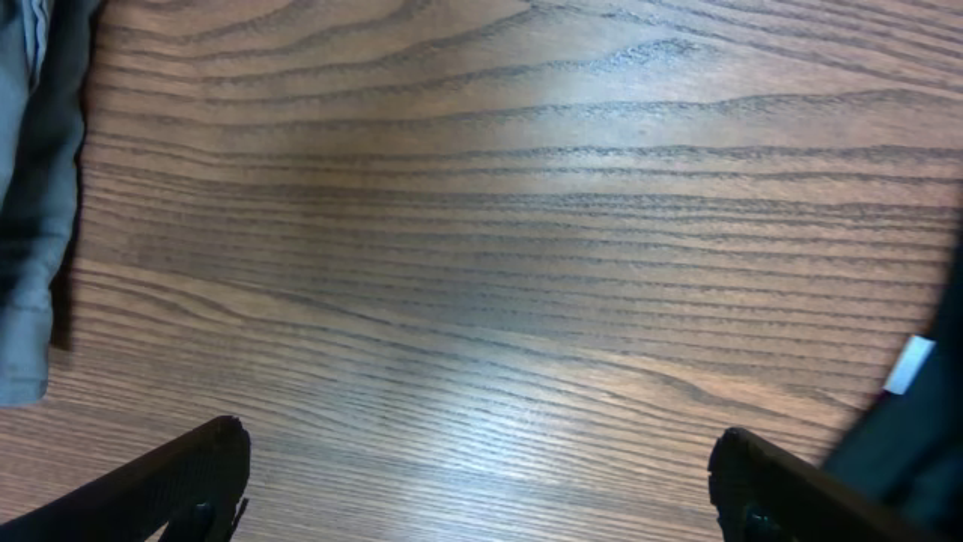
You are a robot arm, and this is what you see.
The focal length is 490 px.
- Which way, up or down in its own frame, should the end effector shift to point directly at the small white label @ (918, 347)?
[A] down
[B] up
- A
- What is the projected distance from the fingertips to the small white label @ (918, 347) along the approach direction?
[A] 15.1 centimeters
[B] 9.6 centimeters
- B
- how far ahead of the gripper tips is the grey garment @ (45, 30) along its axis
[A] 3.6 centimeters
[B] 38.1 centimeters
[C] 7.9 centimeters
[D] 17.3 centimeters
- C
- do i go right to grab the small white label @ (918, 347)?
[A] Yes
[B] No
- A
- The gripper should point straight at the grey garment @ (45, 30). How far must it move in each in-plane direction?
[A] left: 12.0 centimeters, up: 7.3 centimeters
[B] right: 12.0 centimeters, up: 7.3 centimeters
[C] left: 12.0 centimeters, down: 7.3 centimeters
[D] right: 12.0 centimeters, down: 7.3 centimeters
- A
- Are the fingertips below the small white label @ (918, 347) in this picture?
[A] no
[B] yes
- B
